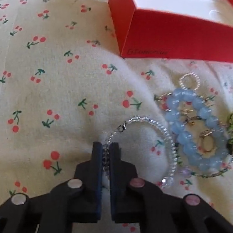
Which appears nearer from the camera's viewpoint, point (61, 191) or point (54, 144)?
point (61, 191)

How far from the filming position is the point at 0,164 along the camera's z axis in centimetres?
11.1

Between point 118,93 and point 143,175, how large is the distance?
0.07 metres

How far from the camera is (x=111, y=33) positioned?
167mm

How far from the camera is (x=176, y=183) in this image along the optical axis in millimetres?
131

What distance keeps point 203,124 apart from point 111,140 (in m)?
0.09

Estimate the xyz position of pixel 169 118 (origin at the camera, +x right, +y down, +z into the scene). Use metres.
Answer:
(0.046, 0.002, 0.150)

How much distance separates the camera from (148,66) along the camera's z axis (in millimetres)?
164

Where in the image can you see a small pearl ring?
(181, 81)

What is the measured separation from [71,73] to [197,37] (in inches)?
4.76

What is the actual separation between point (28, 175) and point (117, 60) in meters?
0.12

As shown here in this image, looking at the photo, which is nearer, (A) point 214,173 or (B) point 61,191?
(B) point 61,191

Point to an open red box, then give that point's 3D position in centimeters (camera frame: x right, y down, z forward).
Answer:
(186, 41), at (6.7, -6.9, 15.1)

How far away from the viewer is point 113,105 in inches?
5.50

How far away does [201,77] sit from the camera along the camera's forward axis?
17.0 cm

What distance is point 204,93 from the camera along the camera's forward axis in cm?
16.5

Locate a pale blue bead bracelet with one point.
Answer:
(186,141)

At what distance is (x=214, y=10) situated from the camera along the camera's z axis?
0.571ft

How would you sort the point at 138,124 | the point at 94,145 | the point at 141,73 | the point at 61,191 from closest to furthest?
the point at 61,191, the point at 94,145, the point at 138,124, the point at 141,73

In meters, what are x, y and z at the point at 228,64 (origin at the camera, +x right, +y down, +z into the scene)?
(0.143, -0.062, 0.190)

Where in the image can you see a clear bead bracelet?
(171, 147)
